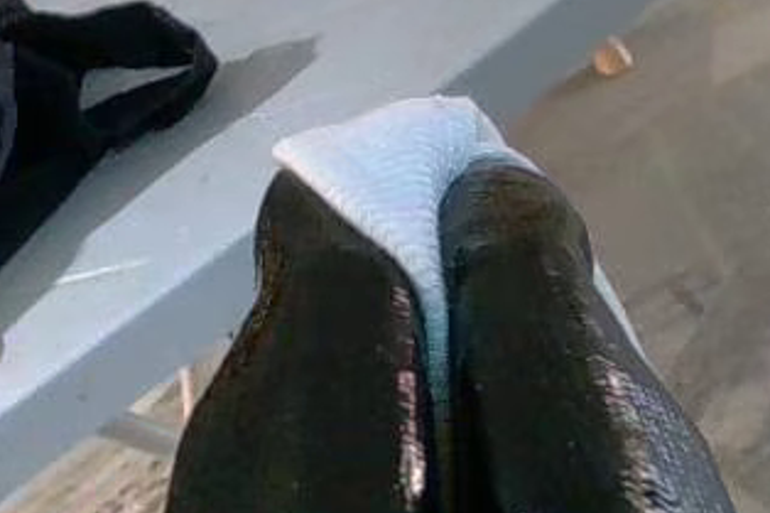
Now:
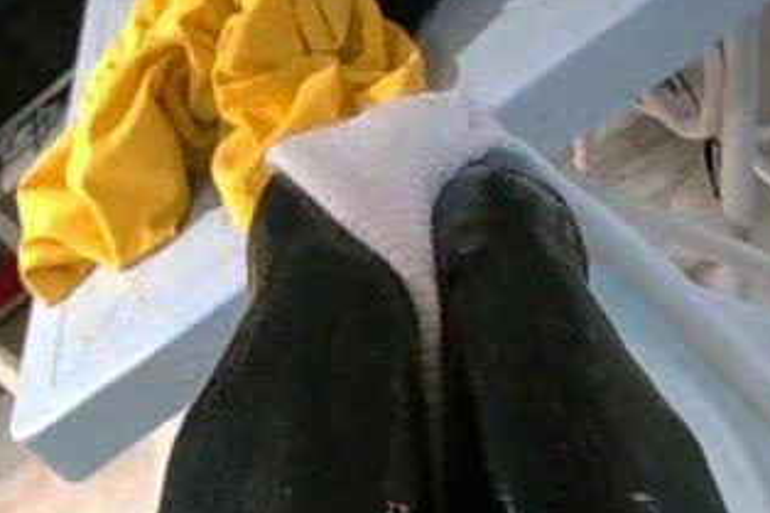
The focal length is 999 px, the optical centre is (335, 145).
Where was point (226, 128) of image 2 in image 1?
out of view
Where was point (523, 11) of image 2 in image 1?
[70, 288]
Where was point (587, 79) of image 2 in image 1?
[121, 360]
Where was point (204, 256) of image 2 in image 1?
out of view
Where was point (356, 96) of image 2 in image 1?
out of view
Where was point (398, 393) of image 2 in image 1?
on the gripper
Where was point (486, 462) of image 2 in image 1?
on the gripper
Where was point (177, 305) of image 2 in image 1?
out of view
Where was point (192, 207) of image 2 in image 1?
out of view
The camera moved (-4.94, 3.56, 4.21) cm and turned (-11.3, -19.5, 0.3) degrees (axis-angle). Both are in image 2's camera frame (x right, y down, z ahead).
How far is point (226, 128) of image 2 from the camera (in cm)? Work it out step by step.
In image 1: out of view, so can't triangulate
Depth ~ 55.9 cm
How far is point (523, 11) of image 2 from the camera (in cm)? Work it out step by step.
In image 1: (70, 288)
Lens distortion: small
Without the rotation = (70, 288) rotated by (11.3, 19.5, -0.3) degrees = (418, 87)
Shift in x = 418 - 523 = -105 px
Pixels from centre = 418 - 335 = 83 px
Depth = (focal length * move right - pixels from centre * move ahead) / shift = (999 * (-4.94) - 83 * 4.21) / (-105) = (-4935.06 - 349.43) / (-105) = -5284.49 / (-105) = 50.3 cm
